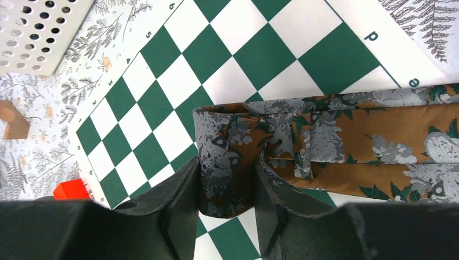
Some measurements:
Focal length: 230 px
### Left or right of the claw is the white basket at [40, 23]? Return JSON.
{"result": "left"}

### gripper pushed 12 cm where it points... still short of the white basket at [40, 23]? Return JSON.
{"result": true}

